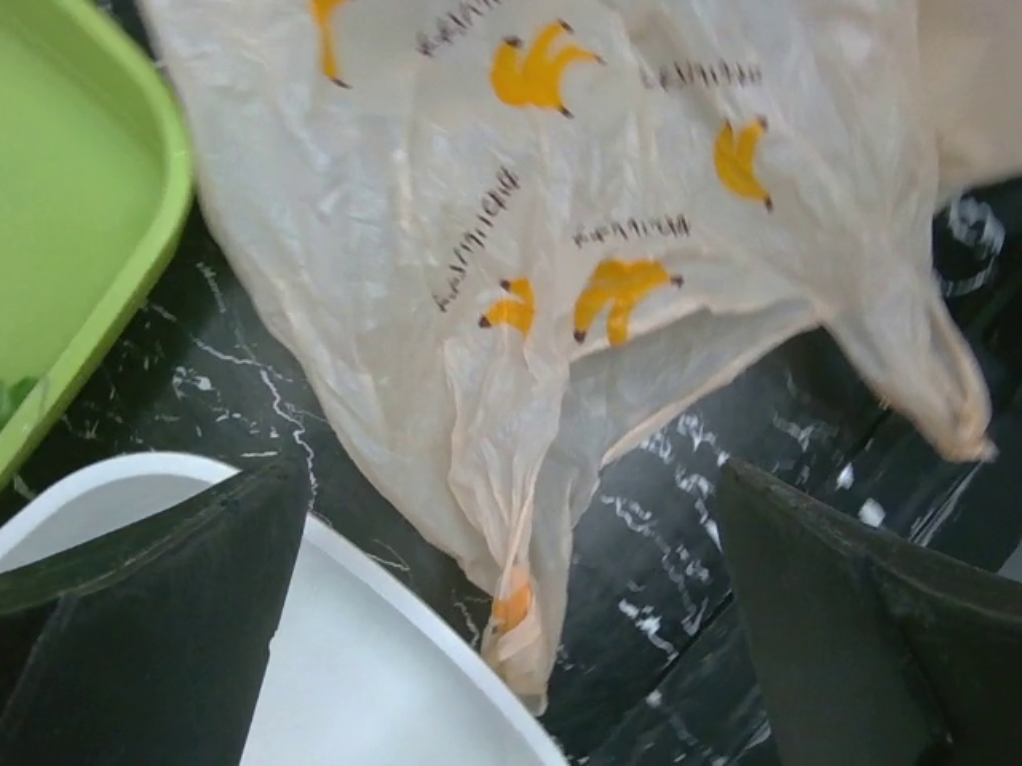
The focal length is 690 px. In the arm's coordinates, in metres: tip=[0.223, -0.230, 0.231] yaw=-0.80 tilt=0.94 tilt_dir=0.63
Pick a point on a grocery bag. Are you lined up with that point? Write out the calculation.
Grocery bag: pixel (553, 198)
Spot straight below the gripper: (443, 447)
Gap right in the picture ≈ 0.044 m
Gap up in the picture ≈ 0.107 m
Picture right, in the arm's axes = (cos(yaw), sin(yaw)) = (cos(-0.80), sin(-0.80)) = (0.697, -0.717)
Picture up, in the arm's axes = (-sin(yaw), cos(yaw)) = (0.717, 0.697)
Move = gap right · picture right + gap up · picture up = 0.044 · (0.697, -0.717) + 0.107 · (0.717, 0.697) = (0.107, 0.043) m
Target = tip + move = (0.223, -0.230) + (0.107, 0.043) = (0.330, -0.187) m
Distance to move = √(0.107² + 0.043²) = 0.115 m
Lined up (within 0.02 m)? 0.115 ≥ 0.02, so no
